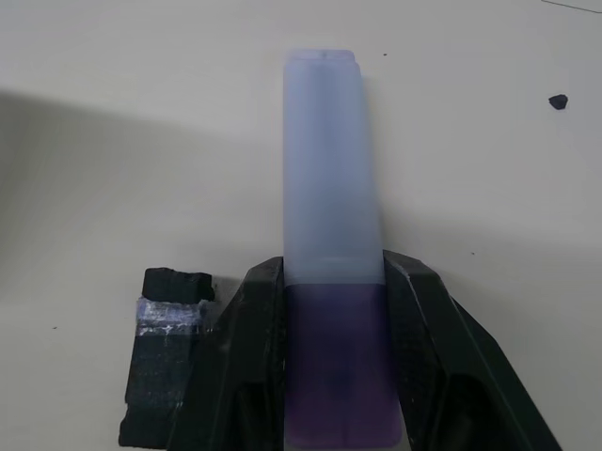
Which one's nearer, the spot at (371, 139) or the spot at (417, 300)?

The spot at (417, 300) is nearer the lens.

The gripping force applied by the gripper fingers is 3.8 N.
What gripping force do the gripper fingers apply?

3.8 N

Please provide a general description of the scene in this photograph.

Two dark gripper fingers extend from the bottom edge of the view on either side of an upright-oriented, elongated object with a pale section and a deeper-toned section. A dark, rough-edged piece with a shiny band lies to the left on a light surface. A small dark fragment and several specks are scattered elsewhere on that surface.

Taking depth into account, what's the distance between the small black stub located at (166, 362) and the spot at (274, 400)? Use centimetres. Roughly is fine.

That's roughly 3 cm.

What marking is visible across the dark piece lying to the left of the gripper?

A shiny, lighter band runs across the piece near its upper end.

camera to the pale purple marker located at (324, 169) distance pls
Use centimetres. Roughly is fine.

Maybe 10 cm.

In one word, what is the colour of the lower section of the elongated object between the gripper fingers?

Purple

Say the depth of the small black stub located at (166, 362). Use centimetres. Roughly is fine.

About 9 cm.

